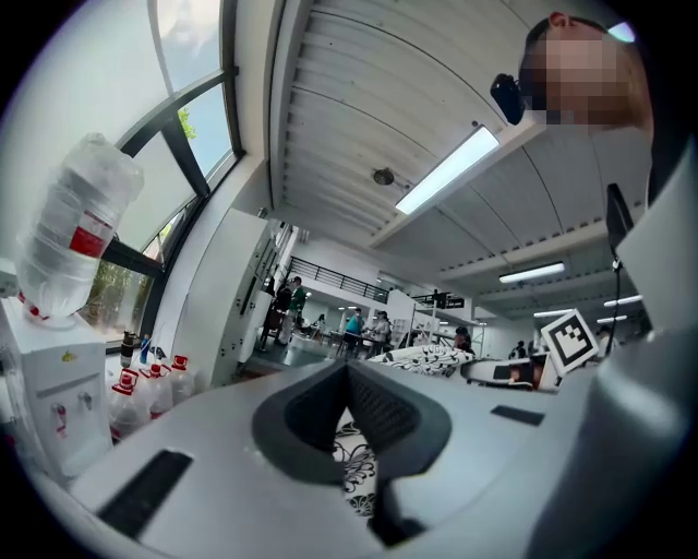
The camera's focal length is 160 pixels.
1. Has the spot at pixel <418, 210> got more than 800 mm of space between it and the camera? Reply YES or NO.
YES
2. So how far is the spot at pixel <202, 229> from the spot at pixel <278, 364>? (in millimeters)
About 2190 mm
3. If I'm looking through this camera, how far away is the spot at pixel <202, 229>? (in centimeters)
About 118.1 cm
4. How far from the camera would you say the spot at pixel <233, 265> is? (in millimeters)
About 1243 mm
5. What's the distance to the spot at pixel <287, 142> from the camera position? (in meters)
About 1.556 m
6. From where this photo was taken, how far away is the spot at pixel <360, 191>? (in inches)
About 83.3 in
